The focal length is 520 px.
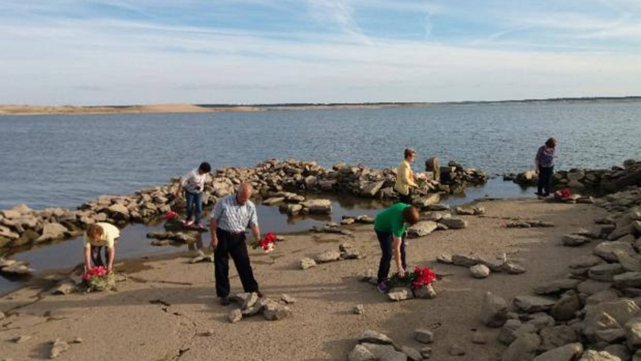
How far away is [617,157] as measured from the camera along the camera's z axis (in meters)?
35.3

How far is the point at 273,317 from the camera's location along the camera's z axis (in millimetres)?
8352

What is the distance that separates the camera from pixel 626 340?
5891 mm

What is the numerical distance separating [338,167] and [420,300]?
54.8 ft

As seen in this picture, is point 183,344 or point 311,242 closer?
point 183,344

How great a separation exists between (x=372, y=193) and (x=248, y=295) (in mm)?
13165

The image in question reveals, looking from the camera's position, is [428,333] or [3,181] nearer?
[428,333]

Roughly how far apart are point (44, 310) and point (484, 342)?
24.5 ft

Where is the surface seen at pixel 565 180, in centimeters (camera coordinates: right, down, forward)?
(1129, 1, 2411)

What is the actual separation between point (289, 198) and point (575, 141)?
3512cm

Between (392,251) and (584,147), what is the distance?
3792 centimetres

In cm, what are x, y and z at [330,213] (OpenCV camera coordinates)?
(36, 118, 1848)

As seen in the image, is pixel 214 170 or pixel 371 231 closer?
pixel 371 231

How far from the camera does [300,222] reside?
17172mm

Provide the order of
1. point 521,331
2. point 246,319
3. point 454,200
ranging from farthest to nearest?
point 454,200 > point 246,319 > point 521,331

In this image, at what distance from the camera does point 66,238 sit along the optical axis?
15883mm

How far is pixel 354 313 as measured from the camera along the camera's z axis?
851 cm

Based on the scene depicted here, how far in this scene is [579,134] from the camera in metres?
53.4

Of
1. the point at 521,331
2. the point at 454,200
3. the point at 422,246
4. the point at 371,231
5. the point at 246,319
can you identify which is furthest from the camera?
the point at 454,200

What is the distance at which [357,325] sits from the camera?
26.5 feet

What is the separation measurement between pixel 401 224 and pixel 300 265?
3.40m

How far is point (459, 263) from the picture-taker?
34.8 ft

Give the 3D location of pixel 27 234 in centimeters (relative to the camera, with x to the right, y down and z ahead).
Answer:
(-895, 165, 1598)
